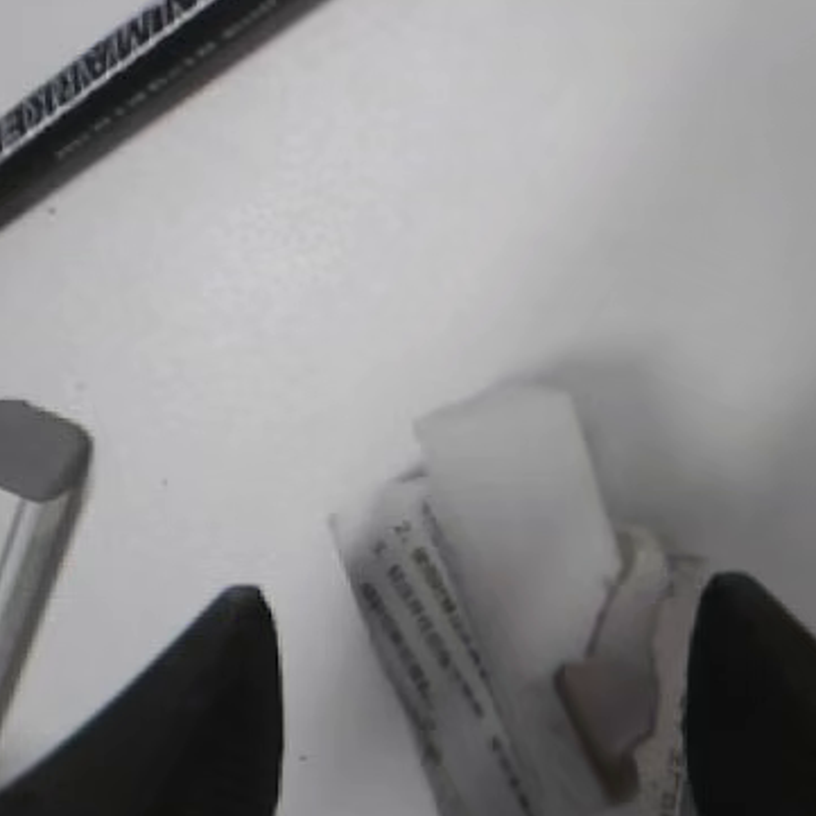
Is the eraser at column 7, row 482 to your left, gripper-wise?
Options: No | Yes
Yes
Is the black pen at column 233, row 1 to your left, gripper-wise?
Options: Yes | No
Yes
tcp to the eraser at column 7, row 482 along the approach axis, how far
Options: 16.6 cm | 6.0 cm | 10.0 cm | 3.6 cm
3.6 cm
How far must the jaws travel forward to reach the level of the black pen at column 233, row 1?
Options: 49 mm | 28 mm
49 mm
